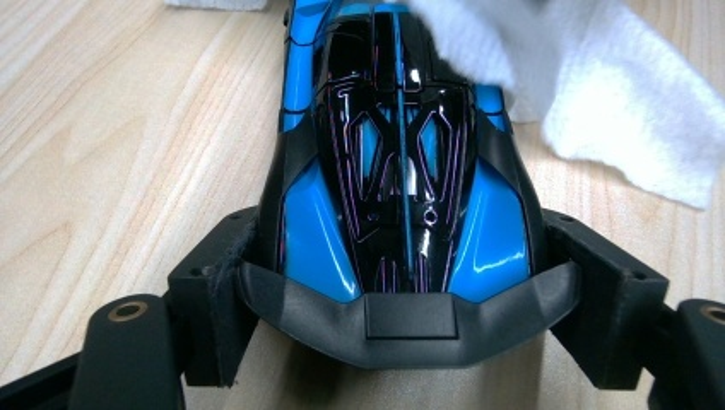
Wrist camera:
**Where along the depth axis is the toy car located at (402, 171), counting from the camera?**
7.5 cm

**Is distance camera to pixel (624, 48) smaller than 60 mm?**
No

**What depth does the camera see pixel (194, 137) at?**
12.5 cm

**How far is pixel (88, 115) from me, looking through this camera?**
12.9 cm

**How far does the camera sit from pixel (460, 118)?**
8.1 cm

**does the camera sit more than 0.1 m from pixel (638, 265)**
No

